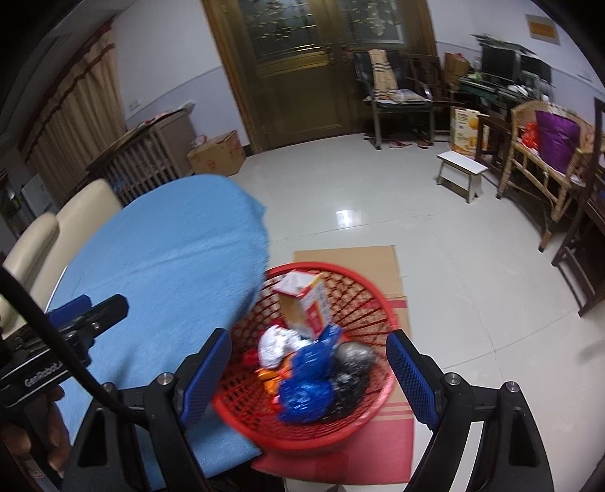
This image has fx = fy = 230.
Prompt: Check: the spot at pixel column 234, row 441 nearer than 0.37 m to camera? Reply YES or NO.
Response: YES

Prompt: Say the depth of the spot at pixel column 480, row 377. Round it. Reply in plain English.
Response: That's 0.57 m.

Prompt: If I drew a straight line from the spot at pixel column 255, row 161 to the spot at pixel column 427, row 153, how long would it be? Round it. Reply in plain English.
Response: They're about 1.72 m apart.

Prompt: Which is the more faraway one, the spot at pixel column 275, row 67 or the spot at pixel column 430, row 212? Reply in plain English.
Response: The spot at pixel column 275, row 67 is further away.

